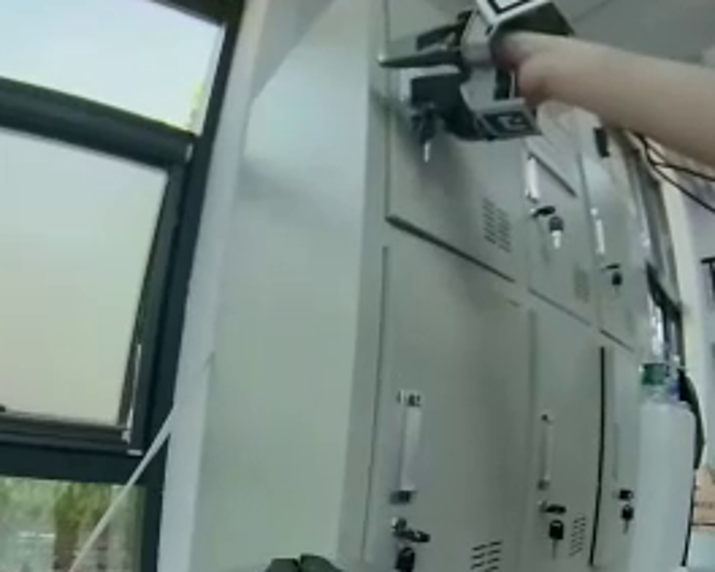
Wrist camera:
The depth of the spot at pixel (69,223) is 0.927 meters.
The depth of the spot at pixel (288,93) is 0.697 meters.
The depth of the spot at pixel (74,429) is 0.769 meters.
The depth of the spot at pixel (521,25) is 0.376 meters.
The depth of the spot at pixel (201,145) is 1.062 meters.
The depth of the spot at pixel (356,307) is 0.394 meters.
